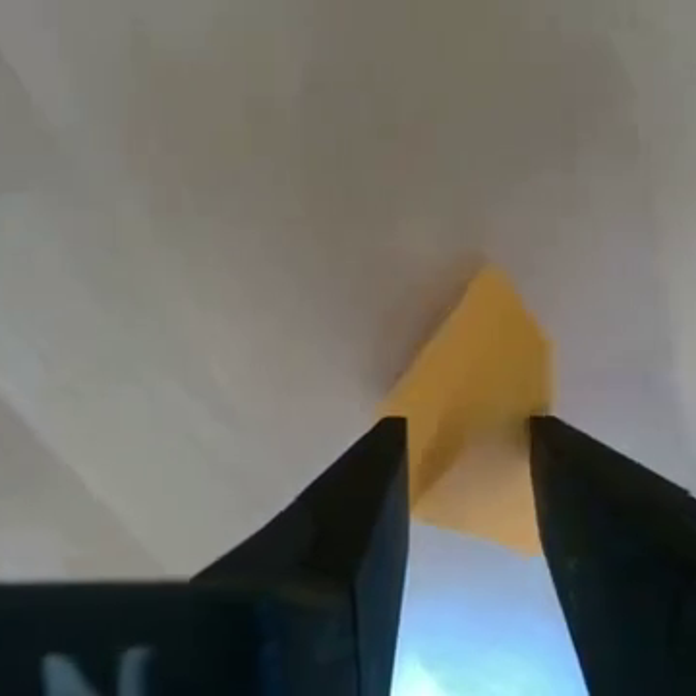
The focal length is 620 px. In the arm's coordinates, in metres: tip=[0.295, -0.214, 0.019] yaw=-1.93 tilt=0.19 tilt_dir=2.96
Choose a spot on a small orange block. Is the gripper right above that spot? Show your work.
Small orange block: at (478, 397)
Spot straight below the gripper: (451, 380)
Error right in the picture: about 0.007 m
Error up in the picture: about -0.004 m
Picture right, in the arm's axes = (cos(yaw), sin(yaw)) = (cos(-1.93), sin(-1.93)) = (-0.352, -0.936)
Picture up, in the arm's axes = (-sin(yaw), cos(yaw)) = (0.936, -0.352)
Move = error right * picture right + error up * picture up = 0.007 * (-0.352, -0.936) + (-0.004) * (0.936, -0.352) = (-0.006, -0.005) m
Goal = tip + move = (0.295, -0.214) + (-0.006, -0.005) = (0.289, -0.219) m
Length of the move = sqrt((-0.006)^2 + (-0.005)^2) = 0.008 m
Lined up (within 0.02 m)? 0.008 < 0.02, so yes
